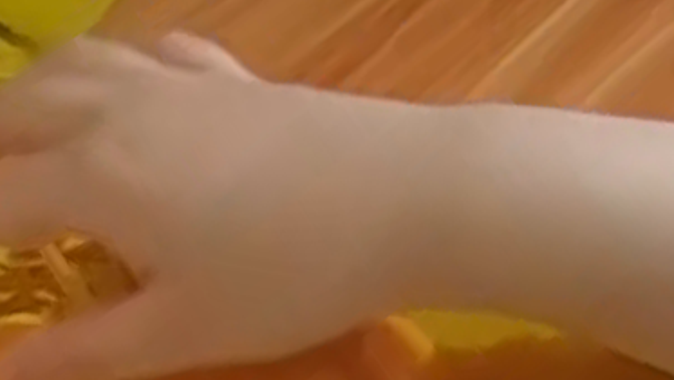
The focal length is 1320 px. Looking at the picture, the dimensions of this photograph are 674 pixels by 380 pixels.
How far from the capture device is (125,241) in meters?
0.33

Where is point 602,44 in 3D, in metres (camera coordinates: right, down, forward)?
(0.092, -0.051, 0.458)

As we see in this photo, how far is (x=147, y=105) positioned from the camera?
34.5 cm

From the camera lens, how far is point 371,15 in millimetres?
467

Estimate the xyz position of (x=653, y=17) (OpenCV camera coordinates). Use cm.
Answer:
(11.1, -6.1, 46.2)

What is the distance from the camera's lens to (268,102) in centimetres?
33.9

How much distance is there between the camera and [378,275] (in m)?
0.33

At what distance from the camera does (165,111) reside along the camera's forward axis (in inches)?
13.45

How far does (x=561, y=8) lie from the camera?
1.520ft

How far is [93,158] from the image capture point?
0.33m

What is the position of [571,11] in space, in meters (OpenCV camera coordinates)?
(0.083, -0.063, 0.463)

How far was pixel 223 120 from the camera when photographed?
0.33m
